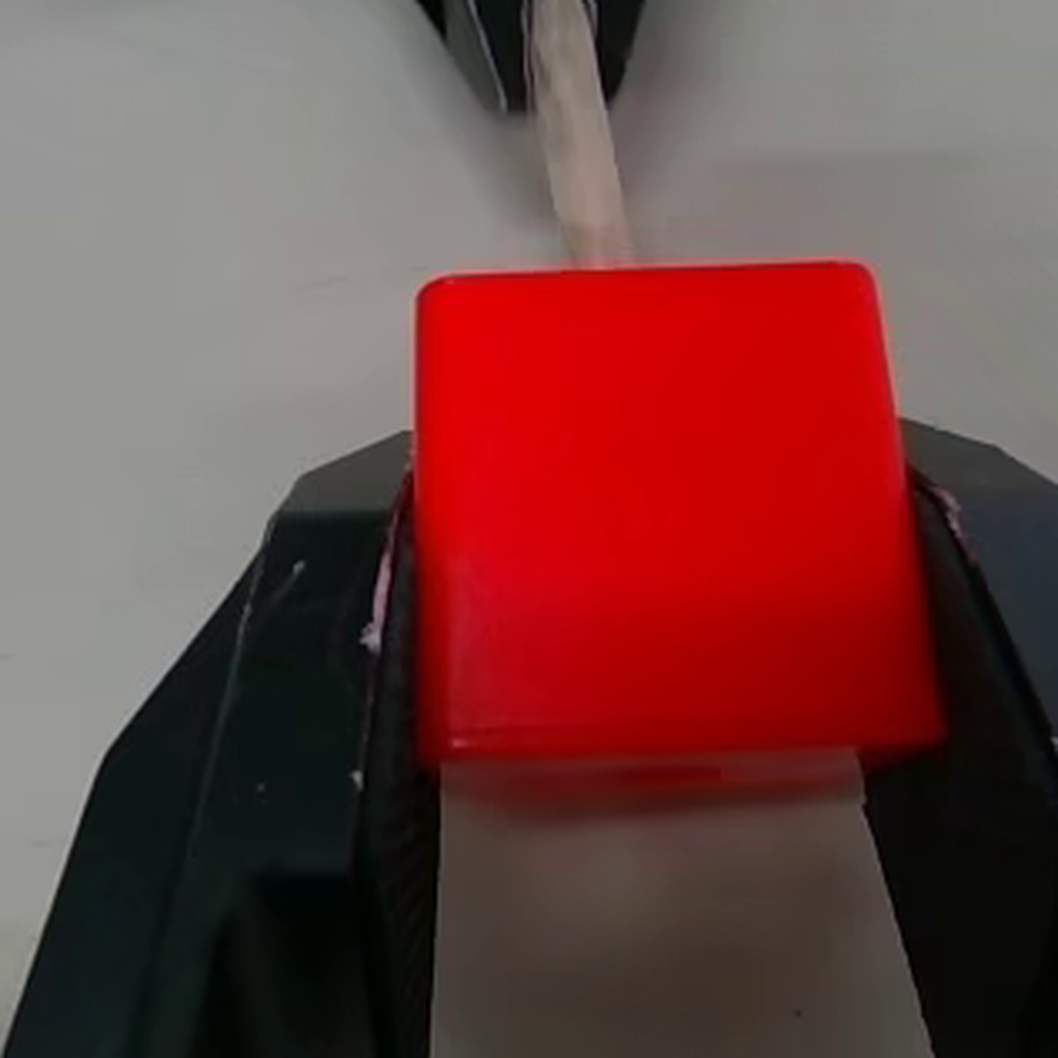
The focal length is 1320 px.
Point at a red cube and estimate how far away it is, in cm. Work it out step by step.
Position in the image: (659, 492)
Endpoints: (662, 268), (681, 768)
Size in the image = sqrt((681 - 662)**2 + (768 - 268)**2) = 500 px
Physical size ~ 3.0 cm
Distance = focal length * physical size / size in the image = 1320 * 3.0 / 500 = 7.9 cm
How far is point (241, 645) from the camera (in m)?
0.067
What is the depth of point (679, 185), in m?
0.114
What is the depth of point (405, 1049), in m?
0.066
